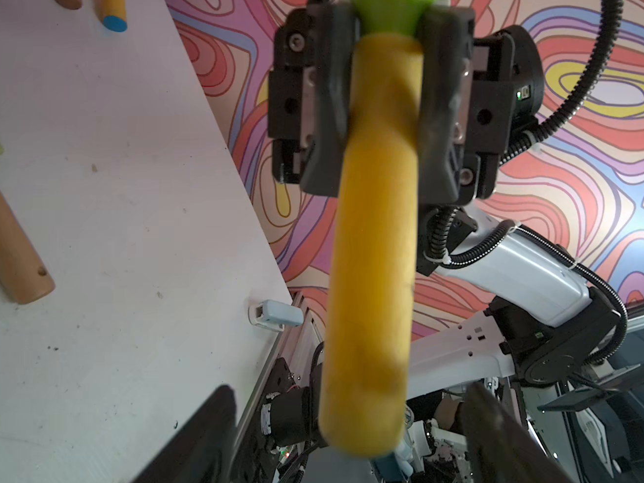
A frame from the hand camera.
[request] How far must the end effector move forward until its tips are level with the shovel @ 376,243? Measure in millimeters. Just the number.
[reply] 11
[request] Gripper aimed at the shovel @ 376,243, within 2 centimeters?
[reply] no
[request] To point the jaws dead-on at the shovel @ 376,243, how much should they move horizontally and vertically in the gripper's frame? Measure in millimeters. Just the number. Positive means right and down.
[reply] [7, -44]
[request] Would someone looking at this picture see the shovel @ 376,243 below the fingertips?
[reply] no
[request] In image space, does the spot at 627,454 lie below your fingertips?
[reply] yes
